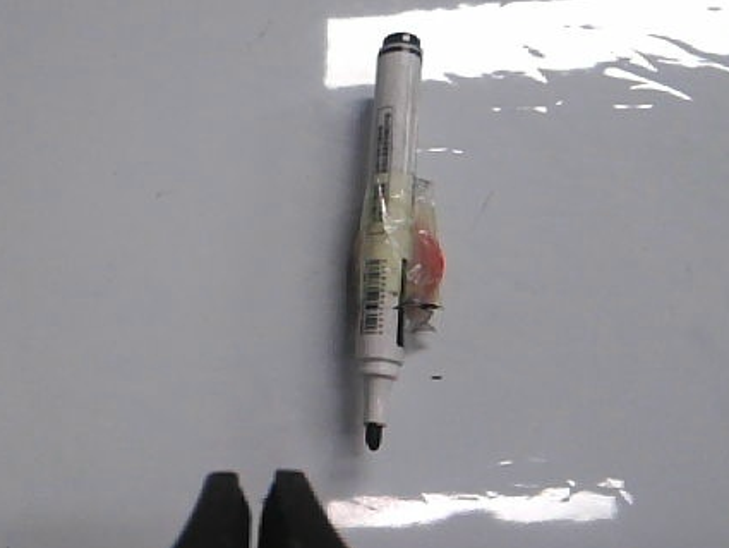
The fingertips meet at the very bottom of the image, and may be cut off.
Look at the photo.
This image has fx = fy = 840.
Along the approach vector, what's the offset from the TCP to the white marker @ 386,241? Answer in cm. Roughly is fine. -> 15 cm from the fingertips.
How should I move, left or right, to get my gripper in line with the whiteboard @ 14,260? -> Going by the photo, left.
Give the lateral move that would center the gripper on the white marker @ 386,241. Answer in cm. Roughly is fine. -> About 4 cm to the right, I think.
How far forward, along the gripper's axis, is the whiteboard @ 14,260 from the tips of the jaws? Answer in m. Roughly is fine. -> That'd be 0.17 m.
